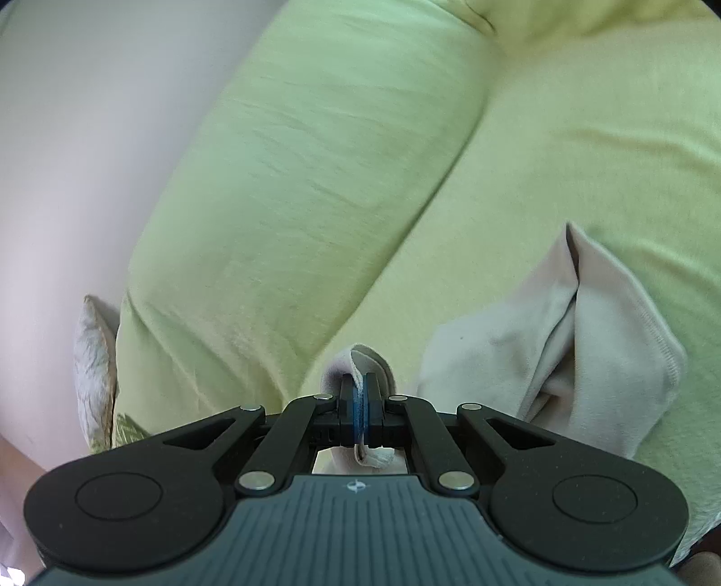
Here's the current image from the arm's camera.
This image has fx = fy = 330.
<question>At which pixel can you see a patterned cushion, and how far away, in centimeters?</question>
<answer><92, 373>, 81.5 cm</answer>
<question>Can you tell if pixel <89, 182> is closer to the camera than pixel <195, 243>?</question>
<answer>No</answer>
<question>what is distance of pixel <174, 397> to the camera
Reply in plain English.</question>
<answer>In camera coordinates, pixel <174, 397> has a depth of 69.9 cm.</answer>
<question>I'm trying to tell which is farther from the camera, pixel <457, 270> or the sofa backrest @ <316, 157>. Reply in plain English.</question>
<answer>Of the two, pixel <457, 270> and the sofa backrest @ <316, 157>, the farther is the sofa backrest @ <316, 157>.</answer>
